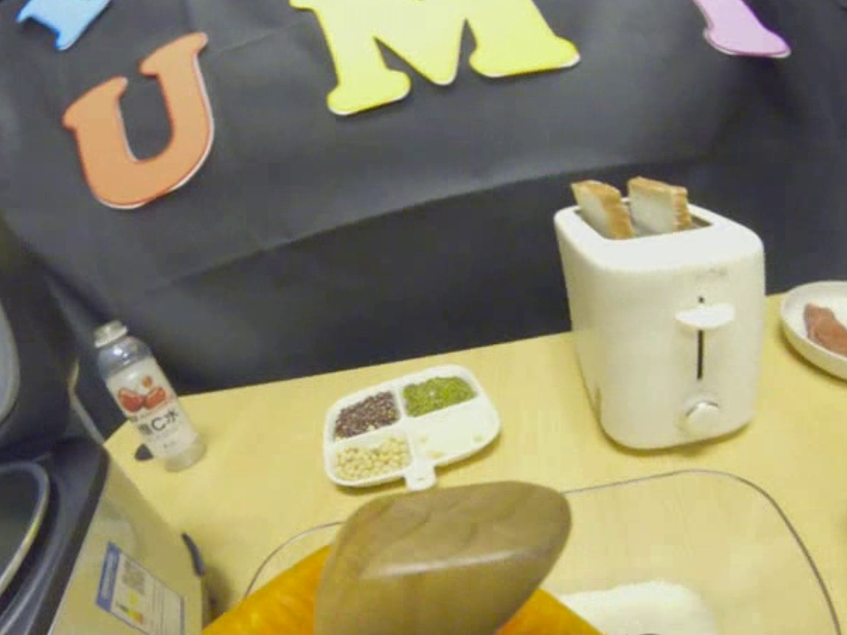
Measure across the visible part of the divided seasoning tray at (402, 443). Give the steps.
Real size ≈ 16.0 cm
Edges: (324, 462), (493, 405)
Size in the image = √((493 − 324)² + (462 − 405)²) = 178 px
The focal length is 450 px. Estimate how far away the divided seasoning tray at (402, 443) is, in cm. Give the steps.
Depth = focal length × real size ÷ size in the image = 450 × 16.0 ÷ 178 = 40.4 cm
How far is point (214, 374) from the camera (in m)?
0.717
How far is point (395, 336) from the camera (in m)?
0.649
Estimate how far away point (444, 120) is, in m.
0.507
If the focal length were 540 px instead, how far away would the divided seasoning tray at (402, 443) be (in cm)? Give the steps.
Depth = focal length × real size ÷ size in the image = 540 × 16.0 ÷ 178 = 48.5 cm
